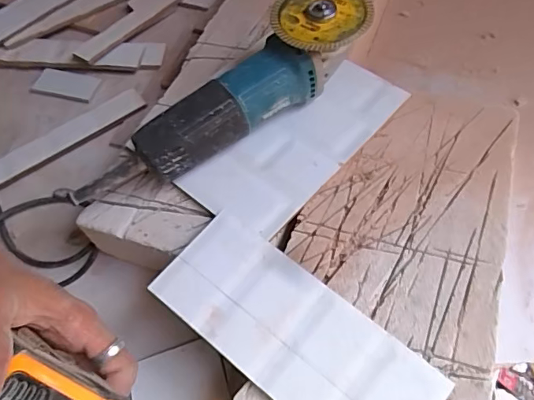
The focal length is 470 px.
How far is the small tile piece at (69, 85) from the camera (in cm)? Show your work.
Opposite edges: (37, 78), (97, 91)
Real size ~ 8.6 cm
Size in the image = sqrt((97 - 37)**2 + (91 - 78)**2) = 61 px
Depth = focal length * real size / size in the image = 470 * 8.6 / 61 = 66.3 cm
